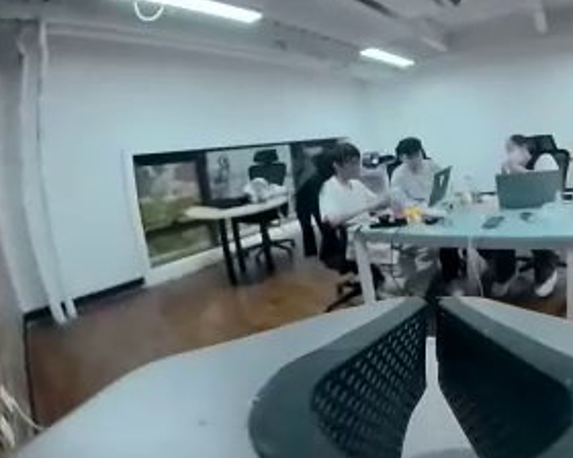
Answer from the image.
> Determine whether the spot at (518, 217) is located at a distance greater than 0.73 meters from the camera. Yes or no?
yes
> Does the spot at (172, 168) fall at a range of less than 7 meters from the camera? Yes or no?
yes
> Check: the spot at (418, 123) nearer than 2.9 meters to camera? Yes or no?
no
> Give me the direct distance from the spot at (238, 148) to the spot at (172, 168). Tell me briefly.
Estimated: 0.89 meters.
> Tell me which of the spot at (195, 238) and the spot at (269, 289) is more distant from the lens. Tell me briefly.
It would be the spot at (195, 238).
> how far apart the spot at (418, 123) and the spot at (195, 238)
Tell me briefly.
About 3.76 meters.
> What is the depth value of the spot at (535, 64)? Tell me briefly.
Close to 2.98 meters.
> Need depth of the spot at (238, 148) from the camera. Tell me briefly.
4.20 meters or so.
